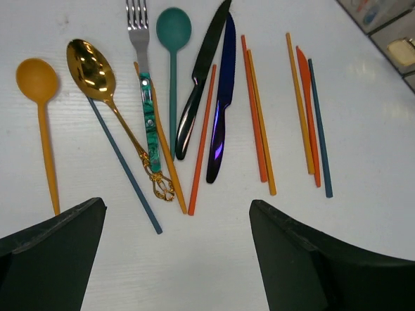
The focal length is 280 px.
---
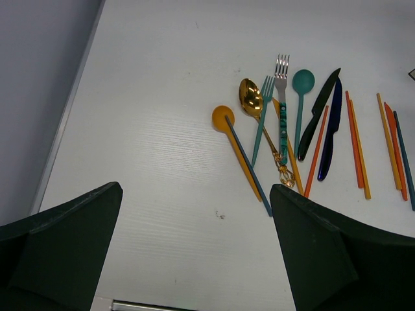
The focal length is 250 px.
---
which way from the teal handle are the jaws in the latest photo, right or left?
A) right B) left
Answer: B
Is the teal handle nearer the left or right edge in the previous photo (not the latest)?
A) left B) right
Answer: A
